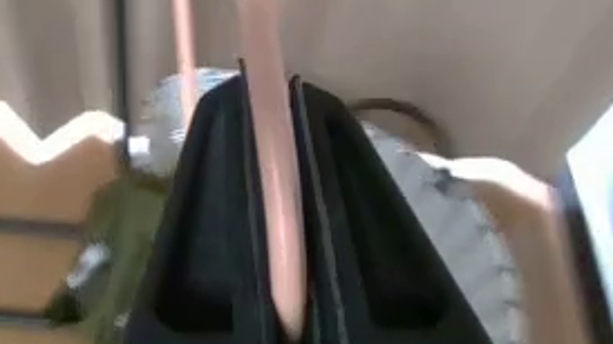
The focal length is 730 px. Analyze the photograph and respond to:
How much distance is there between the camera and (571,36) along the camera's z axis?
44.97 inches

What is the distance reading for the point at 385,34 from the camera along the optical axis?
1.120 metres

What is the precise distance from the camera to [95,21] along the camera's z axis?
1.021 m

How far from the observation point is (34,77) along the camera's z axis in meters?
1.113

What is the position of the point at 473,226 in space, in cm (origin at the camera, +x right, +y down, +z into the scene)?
(17.4, 5.8, 80.3)

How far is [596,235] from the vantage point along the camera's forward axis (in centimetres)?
124.8

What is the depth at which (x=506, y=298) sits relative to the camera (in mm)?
777

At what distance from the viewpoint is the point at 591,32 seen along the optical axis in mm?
1132

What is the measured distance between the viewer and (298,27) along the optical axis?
1.085 m

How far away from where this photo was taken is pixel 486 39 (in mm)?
1142

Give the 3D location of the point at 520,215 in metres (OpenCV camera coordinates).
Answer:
(0.366, 0.075, 1.323)
